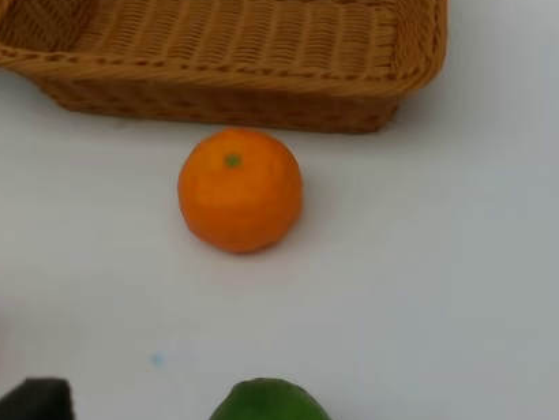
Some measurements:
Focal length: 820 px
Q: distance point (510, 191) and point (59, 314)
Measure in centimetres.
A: 27.7 cm
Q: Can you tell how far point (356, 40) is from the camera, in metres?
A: 0.601 m
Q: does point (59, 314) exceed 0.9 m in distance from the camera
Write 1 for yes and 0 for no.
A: 0
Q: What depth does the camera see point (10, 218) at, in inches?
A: 20.4 in
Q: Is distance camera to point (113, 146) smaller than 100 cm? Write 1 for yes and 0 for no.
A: 1
